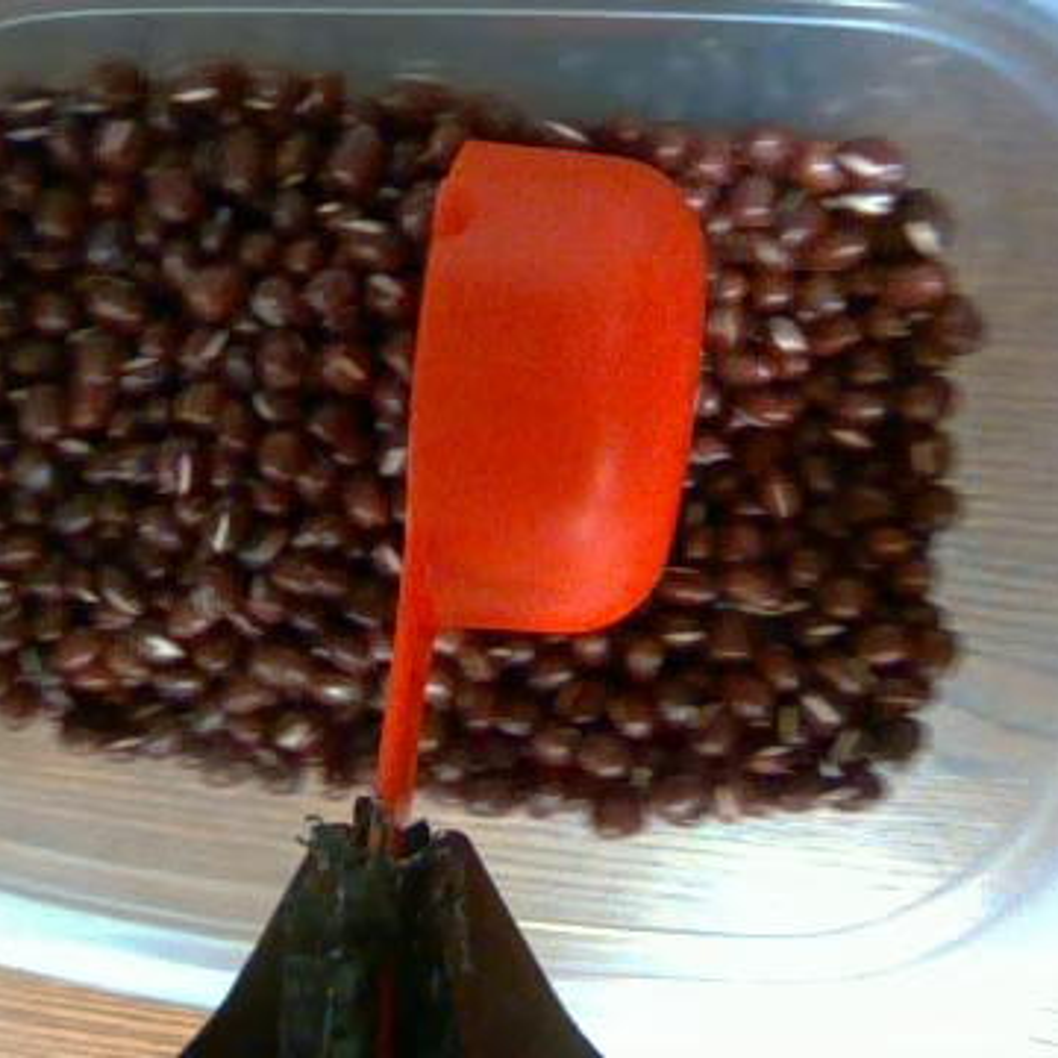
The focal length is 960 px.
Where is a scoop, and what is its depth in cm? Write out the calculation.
Position in the image: (565, 280)
Opposite edges: (408, 477), (677, 505)
Apparent size = sqrt((677 - 408)^2 + (505 - 477)^2) = 270 px
True size: about 3.0 cm
Depth = focal length * true size / apparent size = 960 * 3.0 / 270 = 10.7 cm
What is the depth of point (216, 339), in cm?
12.3
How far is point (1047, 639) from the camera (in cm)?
16.0
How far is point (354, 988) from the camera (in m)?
0.06
